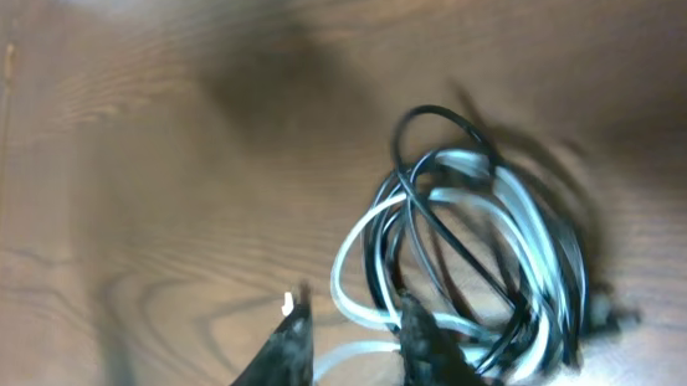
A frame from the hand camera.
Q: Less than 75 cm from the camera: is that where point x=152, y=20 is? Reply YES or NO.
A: YES
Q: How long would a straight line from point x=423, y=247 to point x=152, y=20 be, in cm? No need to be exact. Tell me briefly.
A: distance from point x=423, y=247 to point x=152, y=20 is roughly 40 cm
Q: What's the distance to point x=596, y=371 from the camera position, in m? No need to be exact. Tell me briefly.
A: The distance between the lens and point x=596, y=371 is 0.17 m.
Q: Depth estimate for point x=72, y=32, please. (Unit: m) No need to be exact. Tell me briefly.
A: The estimated depth of point x=72, y=32 from the camera is 0.59 m.
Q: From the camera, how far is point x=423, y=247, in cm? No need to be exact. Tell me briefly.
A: Point x=423, y=247 has a depth from the camera of 22 cm.
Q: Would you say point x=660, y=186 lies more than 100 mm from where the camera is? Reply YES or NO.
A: YES
